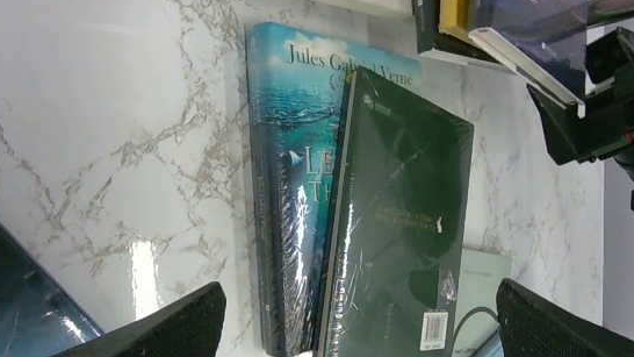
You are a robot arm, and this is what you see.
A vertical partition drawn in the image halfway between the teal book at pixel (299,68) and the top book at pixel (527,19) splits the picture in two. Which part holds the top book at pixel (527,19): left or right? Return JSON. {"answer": "right"}
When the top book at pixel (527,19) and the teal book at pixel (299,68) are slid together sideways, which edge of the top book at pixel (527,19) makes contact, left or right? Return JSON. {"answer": "left"}
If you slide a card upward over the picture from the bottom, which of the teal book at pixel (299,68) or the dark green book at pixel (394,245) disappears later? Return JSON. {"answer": "the teal book"}
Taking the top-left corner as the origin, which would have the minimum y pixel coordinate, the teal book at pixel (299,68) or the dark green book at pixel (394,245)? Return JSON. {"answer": "the teal book"}
